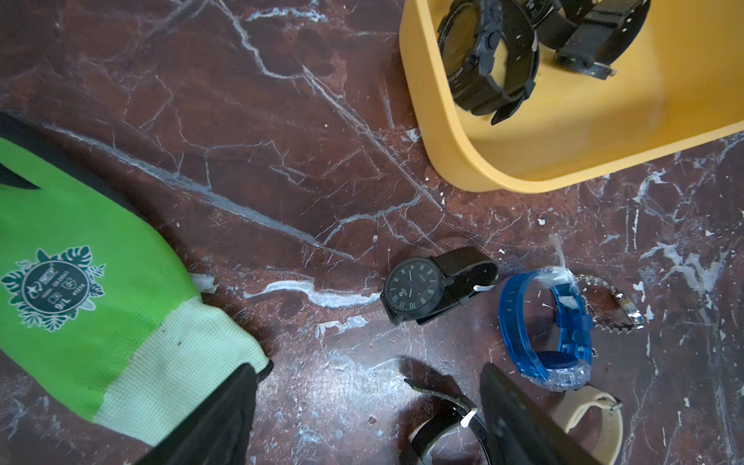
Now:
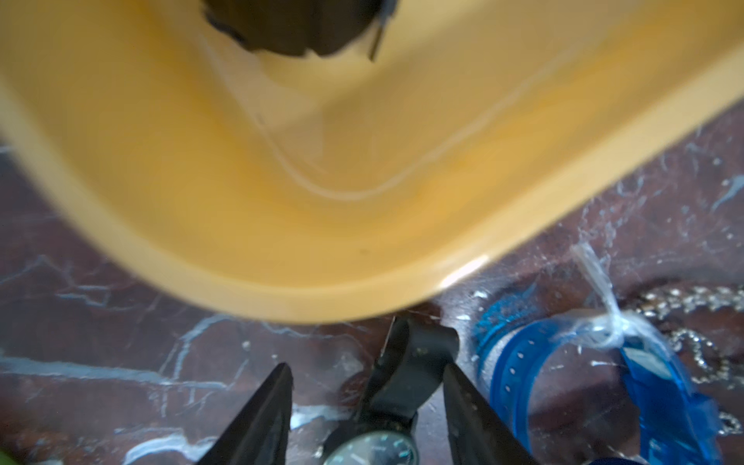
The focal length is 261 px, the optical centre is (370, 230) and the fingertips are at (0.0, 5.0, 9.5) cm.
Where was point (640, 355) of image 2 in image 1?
[565, 299]
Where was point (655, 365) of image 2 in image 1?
[571, 302]
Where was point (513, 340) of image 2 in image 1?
[513, 276]
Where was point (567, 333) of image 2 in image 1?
[542, 270]
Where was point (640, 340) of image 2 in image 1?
[568, 285]
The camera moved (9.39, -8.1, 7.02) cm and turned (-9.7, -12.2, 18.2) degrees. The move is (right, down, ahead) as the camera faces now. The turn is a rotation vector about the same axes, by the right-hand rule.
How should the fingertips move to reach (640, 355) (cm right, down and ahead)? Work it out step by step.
Same point in image 1: (565, 299)
Lens distortion: small
Without the rotation = (565, 299) rotated by (9.7, 12.2, -18.2) degrees = (674, 177)
Disparity in y = 177 - 355 = -178 px
Pixels from centre = 177 - 230 = -53 px
Depth = (focal length × move down - pixels from centre × move ahead) / disparity = (261 × (-8.1) - (-53) × 7.02) / (-178) = (-2114.1 - (-372.06)) / (-178) = -1742.04 / (-178) = 9.8 cm
Right of the camera ≈ 10.2 cm
Down from the camera ≈ 4.4 cm
From the fingertips = (right, down, depth) - fingertips = (10.2, 4.4, 9.8) - (0.0, 5.0, 9.5) = (10.2, -0.6, 0.3) cm
Would the fingertips close on that exact spot? no
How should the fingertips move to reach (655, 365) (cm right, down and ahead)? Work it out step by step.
Same point in image 1: (571, 302)
Lens distortion: small
Without the rotation = (571, 302) rotated by (9.7, 12.2, -18.2) degrees = (683, 178)
Disparity in y = 178 - 365 = -187 px
Pixels from centre = 178 - 230 = -52 px
Depth = (focal length × move down - pixels from centre × move ahead) / disparity = (261 × (-8.1) - (-52) × 7.02) / (-187) = (-2114.1 - (-365.04)) / (-187) = -1749.06 / (-187) = 9.4 cm
Right of the camera ≈ 10.3 cm
Down from the camera ≈ 4.5 cm
From the fingertips = (right, down, depth) - fingertips = (10.3, 4.5, 9.4) - (0.0, 5.0, 9.5) = (10.3, -0.5, -0.1) cm
Would the fingertips close on that exact spot? no
